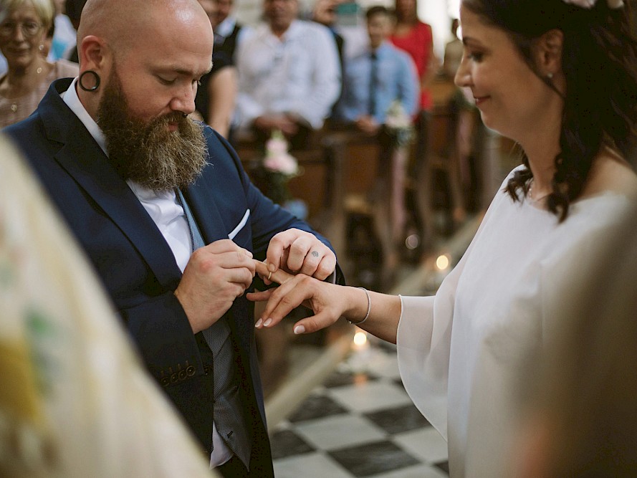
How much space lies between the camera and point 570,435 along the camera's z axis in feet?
1.70

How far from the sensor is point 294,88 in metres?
6.44

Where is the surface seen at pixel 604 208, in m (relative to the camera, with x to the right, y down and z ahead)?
(0.55, -0.06, 1.33)

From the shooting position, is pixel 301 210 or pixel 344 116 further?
pixel 344 116

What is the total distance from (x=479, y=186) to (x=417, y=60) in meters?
1.72

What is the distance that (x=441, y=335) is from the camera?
172 cm

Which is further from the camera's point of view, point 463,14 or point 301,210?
point 301,210

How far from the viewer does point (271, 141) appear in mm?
4176

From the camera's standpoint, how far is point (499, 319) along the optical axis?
141 cm

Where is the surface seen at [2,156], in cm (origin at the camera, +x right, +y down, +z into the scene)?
(-18, -5, 40)

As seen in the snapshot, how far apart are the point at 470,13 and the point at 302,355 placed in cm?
353

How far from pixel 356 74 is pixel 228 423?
237 inches

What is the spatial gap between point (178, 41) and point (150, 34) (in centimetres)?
6

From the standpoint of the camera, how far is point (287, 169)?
4.08 m

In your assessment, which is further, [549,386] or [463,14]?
[463,14]

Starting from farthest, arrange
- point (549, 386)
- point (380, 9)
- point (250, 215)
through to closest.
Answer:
point (380, 9)
point (250, 215)
point (549, 386)

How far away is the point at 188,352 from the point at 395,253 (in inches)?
186

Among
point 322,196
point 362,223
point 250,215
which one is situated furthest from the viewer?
point 362,223

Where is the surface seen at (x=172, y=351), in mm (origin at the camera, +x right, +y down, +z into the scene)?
(-301, 231, 1428)

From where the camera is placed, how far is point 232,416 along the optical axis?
1.71 m

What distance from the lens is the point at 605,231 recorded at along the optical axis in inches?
20.8

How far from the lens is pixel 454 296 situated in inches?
67.4

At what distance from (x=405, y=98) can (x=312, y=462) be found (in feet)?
15.7
